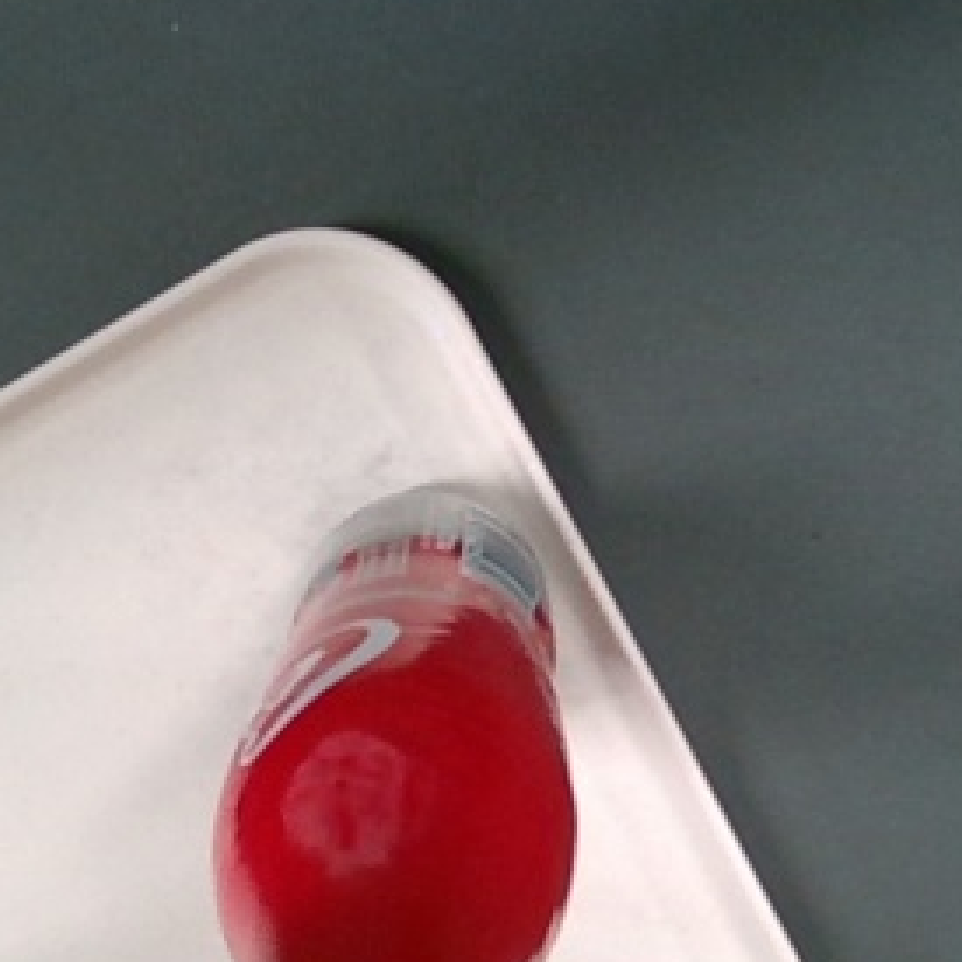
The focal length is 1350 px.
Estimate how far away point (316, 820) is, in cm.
15.9
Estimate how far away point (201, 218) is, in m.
0.28
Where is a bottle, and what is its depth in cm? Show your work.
Position in the image: (400, 799)
Edges: (223, 920), (555, 930)
Span in the image = √((555 − 223)² + (930 − 920)²) = 332 px
Physical span ≈ 4.1 cm
Distance = focal length × physical span / span in the image = 1350 × 4.1 / 332 = 16.7 cm
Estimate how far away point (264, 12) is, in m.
0.27
